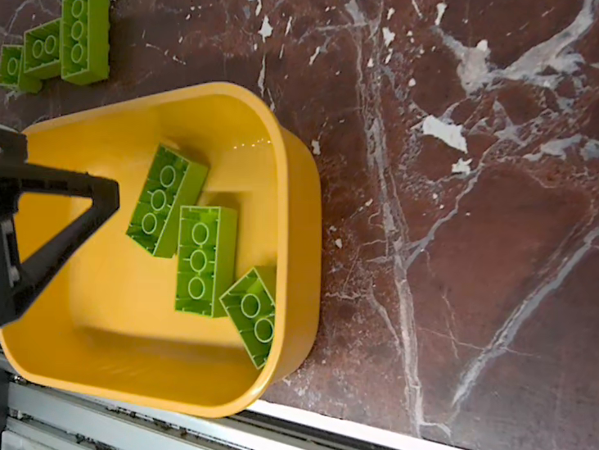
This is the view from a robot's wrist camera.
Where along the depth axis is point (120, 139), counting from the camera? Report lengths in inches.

14.5in

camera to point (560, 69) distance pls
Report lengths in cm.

27.8cm

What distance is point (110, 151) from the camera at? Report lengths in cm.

39.3cm

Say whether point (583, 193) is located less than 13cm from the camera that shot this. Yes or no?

No

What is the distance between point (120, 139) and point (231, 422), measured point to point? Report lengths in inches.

7.5in

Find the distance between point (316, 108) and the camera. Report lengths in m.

0.339m

